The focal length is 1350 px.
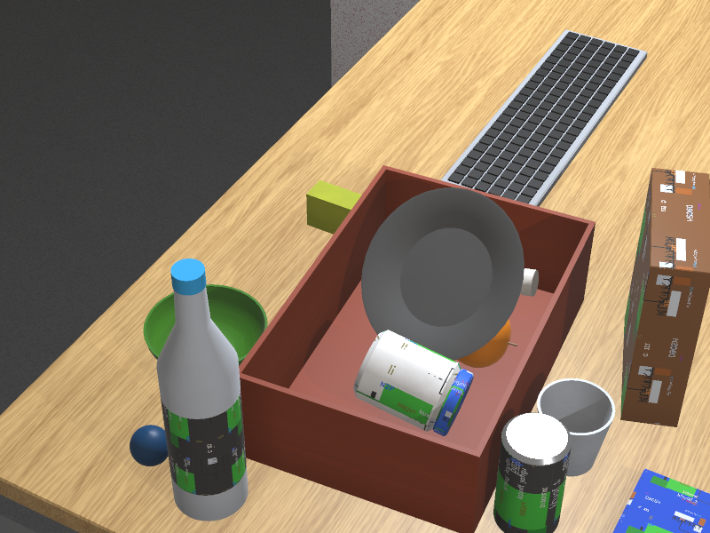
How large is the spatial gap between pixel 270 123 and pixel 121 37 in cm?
59.5

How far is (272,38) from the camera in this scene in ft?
12.297

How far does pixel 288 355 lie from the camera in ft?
4.784

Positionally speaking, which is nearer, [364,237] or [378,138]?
[364,237]

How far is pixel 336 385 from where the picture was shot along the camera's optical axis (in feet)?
4.893

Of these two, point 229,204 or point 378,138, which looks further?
point 378,138

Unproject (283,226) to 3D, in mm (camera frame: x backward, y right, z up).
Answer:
(-1704, -90, 51)

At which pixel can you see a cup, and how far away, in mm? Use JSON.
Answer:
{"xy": [579, 417], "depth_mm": 1417}

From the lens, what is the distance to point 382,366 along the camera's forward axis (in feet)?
4.578

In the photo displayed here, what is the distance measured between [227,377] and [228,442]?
3.26 inches

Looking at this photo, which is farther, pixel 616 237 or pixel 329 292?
pixel 616 237

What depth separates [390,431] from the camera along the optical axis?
50.80 inches

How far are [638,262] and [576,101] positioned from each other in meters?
0.479

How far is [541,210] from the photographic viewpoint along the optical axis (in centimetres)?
153.6

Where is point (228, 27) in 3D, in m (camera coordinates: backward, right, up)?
(-3.794, -0.355, 0.671)

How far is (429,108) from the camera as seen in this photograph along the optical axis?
1.901m

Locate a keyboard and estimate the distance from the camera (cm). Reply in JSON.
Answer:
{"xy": [547, 119], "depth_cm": 185.2}

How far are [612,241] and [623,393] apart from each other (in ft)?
0.926

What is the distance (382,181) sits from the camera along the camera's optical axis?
62.88 inches
